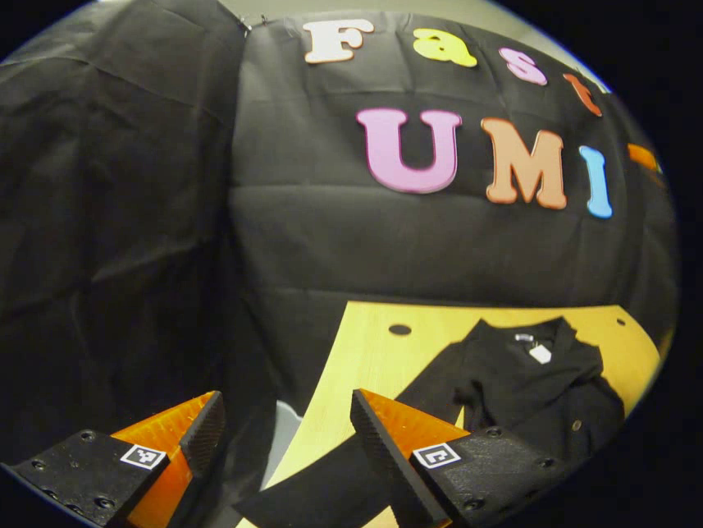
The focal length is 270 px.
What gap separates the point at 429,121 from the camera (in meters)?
0.65

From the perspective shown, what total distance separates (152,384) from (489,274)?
93.1 cm

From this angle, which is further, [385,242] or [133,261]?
[385,242]

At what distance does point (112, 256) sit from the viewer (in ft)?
0.92

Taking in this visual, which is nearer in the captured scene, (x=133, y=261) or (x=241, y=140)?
(x=133, y=261)

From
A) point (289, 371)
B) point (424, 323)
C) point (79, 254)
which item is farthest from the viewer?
point (289, 371)

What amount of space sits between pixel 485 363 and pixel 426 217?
1.558ft

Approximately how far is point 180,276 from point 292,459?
1.558ft

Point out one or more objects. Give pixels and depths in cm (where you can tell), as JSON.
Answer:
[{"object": "black garment", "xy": [526, 391]}, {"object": "yellow wooden table", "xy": [371, 358], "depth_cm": 44.2}]

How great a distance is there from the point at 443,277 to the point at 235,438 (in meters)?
0.90

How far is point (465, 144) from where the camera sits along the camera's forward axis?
64.9 centimetres

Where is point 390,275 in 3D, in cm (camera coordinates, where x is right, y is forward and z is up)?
(11.7, 75.8, -3.7)

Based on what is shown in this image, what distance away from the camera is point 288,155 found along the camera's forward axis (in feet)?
2.36

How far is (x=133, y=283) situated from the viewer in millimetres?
332

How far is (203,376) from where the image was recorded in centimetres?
56.3

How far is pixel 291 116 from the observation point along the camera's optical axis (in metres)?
0.69

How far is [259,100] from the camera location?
0.69 m

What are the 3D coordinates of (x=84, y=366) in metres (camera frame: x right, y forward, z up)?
(-0.380, 0.198, -0.179)
